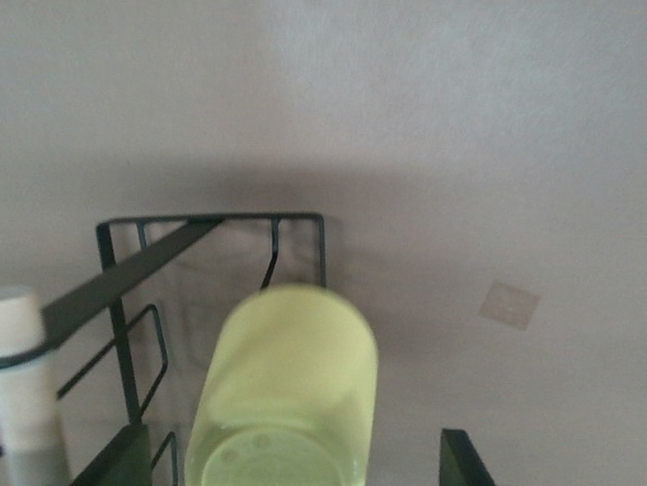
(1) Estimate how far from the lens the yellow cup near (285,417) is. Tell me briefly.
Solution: Measured from the camera, the yellow cup near (285,417) is 15.3 centimeters away.
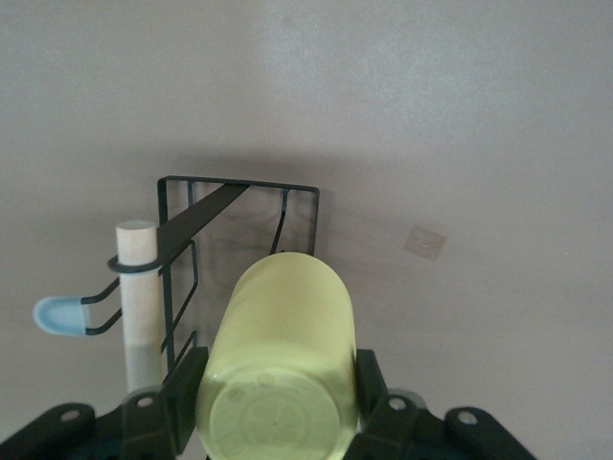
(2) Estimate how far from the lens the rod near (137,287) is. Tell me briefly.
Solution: Measured from the camera, the rod near (137,287) is 13.6 centimeters away.
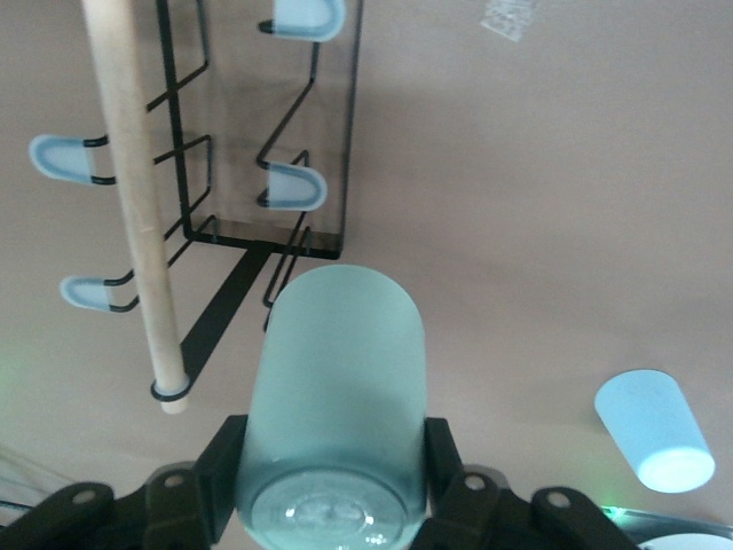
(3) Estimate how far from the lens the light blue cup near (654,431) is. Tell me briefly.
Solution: Measured from the camera, the light blue cup near (654,431) is 36.3 centimeters away.
